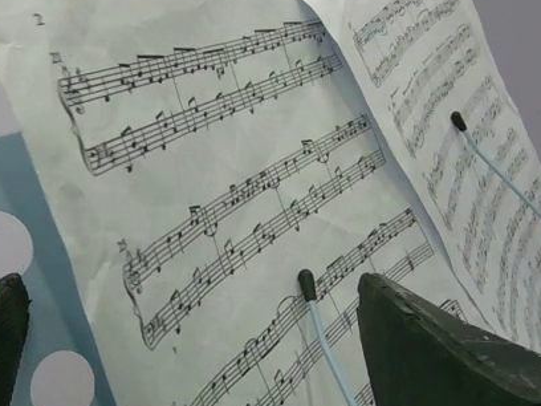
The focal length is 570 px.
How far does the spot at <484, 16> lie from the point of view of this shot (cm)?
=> 78.0 cm
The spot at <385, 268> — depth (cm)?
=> 28.3 cm
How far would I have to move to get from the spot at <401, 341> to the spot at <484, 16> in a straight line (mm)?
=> 753 mm
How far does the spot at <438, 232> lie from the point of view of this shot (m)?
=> 0.314 m
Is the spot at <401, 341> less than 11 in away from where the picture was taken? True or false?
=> true
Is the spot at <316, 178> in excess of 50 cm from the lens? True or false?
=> false
